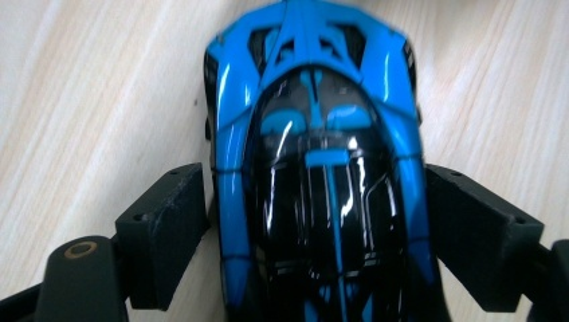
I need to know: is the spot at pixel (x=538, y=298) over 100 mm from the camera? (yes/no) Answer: No
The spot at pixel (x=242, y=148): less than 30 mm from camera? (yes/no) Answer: No
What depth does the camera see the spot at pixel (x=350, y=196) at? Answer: It's 70 mm away.
